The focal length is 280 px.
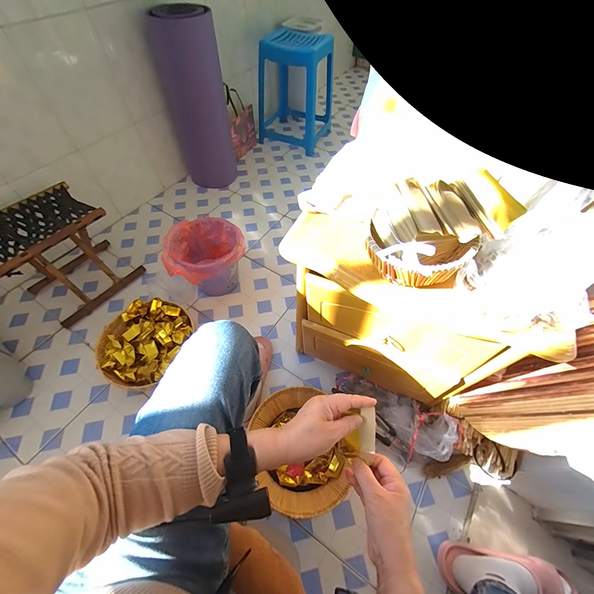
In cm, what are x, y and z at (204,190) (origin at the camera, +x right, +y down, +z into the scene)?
(-47.4, -54.9, 141.8)

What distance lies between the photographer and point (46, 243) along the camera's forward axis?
31.18 inches

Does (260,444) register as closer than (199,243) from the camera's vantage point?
Yes

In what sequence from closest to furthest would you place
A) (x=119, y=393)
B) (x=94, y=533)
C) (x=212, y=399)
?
1. (x=94, y=533)
2. (x=212, y=399)
3. (x=119, y=393)

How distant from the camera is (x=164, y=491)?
293 mm

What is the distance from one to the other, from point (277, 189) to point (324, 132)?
2.165 ft

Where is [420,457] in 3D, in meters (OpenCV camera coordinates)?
(0.332, 0.430, 0.741)

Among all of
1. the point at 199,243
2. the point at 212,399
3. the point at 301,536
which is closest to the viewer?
the point at 212,399

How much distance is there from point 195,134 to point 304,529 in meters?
1.631

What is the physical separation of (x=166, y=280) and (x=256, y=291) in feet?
1.074

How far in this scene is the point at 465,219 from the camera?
0.375 m

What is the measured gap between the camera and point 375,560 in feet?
1.065

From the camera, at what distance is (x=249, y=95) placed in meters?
1.603

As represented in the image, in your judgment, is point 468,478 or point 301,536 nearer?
point 301,536

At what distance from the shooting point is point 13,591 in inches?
7.14

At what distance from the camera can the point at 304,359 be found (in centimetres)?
92.8

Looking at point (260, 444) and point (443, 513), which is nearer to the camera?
point (260, 444)

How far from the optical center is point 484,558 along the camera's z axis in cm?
59.3

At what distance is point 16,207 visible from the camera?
878 millimetres

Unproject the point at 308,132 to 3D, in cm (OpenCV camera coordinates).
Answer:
(6.4, -93.1, 156.7)

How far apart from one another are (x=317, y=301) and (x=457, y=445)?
524mm

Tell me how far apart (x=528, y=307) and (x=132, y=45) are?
1.479 meters

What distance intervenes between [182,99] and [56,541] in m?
1.520
